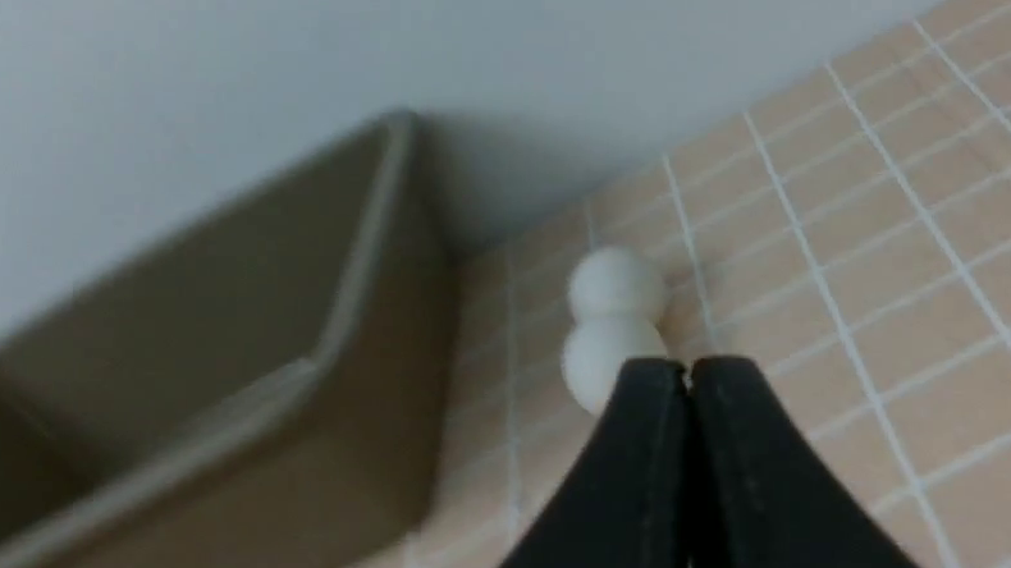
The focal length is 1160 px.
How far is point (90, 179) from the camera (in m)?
0.604
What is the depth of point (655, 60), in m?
0.593
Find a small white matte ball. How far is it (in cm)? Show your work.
Location: (611, 338)
Opposite edges: (568, 385), (643, 320)
Size in the image = √((643 − 568)² + (385 − 320)²) = 99 px
True size ≈ 3.7 cm
Depth = focal length × true size ÷ size in the image = 1160 × 3.7 ÷ 99 = 43.4 cm
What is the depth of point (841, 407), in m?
0.392
